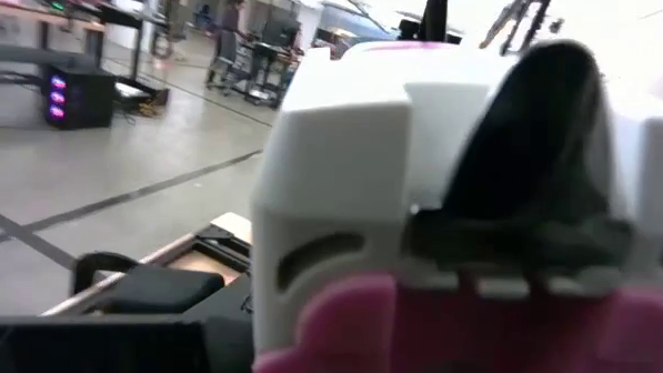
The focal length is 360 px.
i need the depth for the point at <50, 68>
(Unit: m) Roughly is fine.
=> Estimated at 2.90 m.
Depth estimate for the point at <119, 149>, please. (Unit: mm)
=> 3087 mm, roughly.
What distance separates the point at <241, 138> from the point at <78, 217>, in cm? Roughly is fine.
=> They're about 249 cm apart.
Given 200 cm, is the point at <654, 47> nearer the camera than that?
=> No
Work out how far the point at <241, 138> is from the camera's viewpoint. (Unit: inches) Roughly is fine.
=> Around 174 in.
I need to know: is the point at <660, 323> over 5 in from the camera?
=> No
